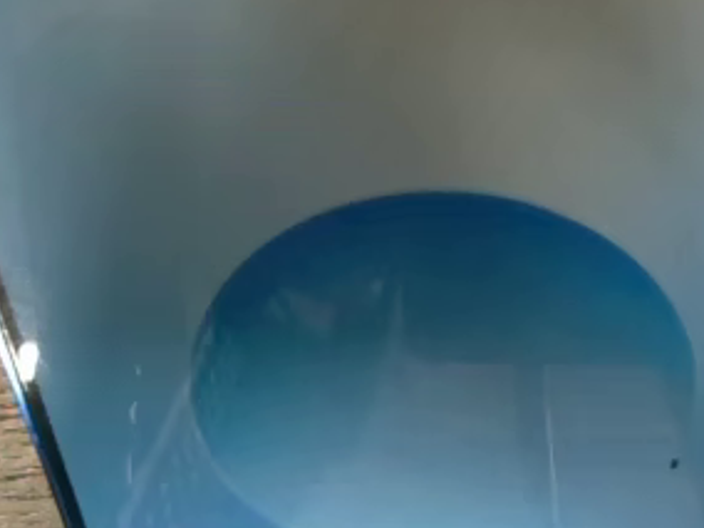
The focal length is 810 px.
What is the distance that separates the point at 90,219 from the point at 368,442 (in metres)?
0.03

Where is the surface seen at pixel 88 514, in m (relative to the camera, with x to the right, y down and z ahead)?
(-0.026, 0.025, 0.083)

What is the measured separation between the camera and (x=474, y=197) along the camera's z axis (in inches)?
2.51

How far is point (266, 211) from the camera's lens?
0.218 ft

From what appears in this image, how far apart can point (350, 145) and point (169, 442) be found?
0.112ft

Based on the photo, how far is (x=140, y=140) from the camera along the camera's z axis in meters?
0.07

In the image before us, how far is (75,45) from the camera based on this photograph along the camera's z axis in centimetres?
6.2

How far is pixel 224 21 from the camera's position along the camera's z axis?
6.0 cm

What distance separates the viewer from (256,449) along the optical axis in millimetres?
77

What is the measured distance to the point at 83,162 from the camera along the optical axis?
6.6cm

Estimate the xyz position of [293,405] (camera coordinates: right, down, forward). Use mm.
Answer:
(-5, 13, 74)

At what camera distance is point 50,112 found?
0.07 metres

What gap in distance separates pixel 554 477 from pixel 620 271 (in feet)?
0.07

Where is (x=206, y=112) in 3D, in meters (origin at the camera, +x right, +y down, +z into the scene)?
(-0.011, -0.011, 0.063)

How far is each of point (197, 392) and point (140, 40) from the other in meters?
0.03

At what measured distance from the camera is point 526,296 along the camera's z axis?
0.221 ft
